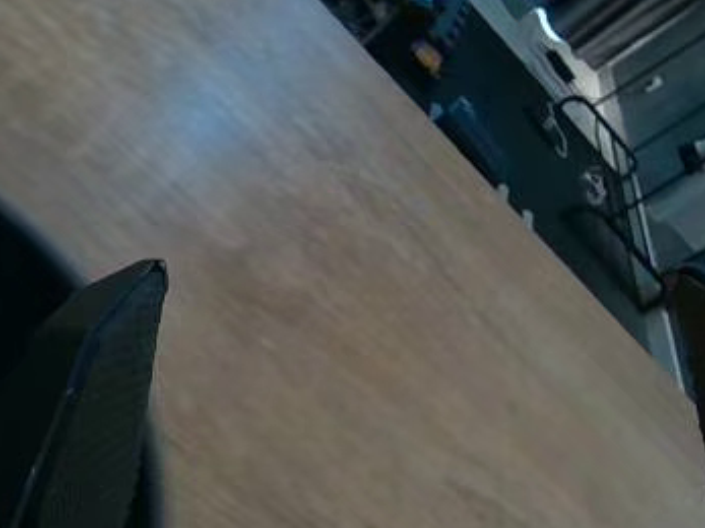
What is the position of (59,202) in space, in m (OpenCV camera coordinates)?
(-0.080, -0.017, 0.221)

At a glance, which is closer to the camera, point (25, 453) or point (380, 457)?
point (25, 453)

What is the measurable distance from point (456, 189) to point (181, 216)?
197 mm

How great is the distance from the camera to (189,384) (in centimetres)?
22.7

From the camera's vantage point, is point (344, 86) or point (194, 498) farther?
point (344, 86)

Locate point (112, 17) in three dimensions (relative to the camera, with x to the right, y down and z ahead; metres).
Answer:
(-0.084, -0.086, 0.277)

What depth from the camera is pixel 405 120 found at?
417 mm

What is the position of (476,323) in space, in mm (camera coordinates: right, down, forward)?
(54, 26, 365)

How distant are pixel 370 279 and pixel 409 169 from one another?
0.09 m

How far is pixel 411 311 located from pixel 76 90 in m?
0.16

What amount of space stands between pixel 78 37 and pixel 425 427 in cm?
17.9

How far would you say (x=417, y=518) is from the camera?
272mm

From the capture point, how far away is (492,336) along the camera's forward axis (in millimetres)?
371

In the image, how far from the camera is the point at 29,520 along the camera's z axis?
6.5 centimetres

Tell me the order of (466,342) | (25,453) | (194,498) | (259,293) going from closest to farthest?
(25,453) → (194,498) → (259,293) → (466,342)

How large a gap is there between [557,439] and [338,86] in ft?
0.61

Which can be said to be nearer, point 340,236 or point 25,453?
point 25,453

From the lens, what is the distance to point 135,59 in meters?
0.27

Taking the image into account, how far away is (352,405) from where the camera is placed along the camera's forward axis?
10.81 inches

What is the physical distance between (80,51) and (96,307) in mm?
194

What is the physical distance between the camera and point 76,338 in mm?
80

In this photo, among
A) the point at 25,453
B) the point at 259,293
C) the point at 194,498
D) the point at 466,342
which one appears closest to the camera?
the point at 25,453

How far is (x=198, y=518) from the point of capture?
209mm
